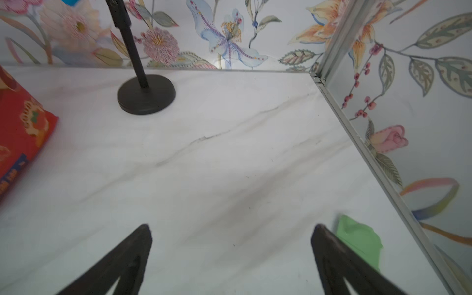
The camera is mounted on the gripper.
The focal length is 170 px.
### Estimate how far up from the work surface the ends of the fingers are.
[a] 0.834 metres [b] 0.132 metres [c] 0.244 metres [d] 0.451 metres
b

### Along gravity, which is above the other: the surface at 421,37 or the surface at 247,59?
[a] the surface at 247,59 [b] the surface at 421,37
b

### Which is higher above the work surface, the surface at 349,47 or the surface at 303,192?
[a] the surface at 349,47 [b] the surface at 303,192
a

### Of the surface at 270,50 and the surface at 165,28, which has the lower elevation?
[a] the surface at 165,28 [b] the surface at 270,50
b

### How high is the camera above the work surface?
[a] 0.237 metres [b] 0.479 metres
a

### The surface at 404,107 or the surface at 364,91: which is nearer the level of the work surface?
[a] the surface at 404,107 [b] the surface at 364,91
b

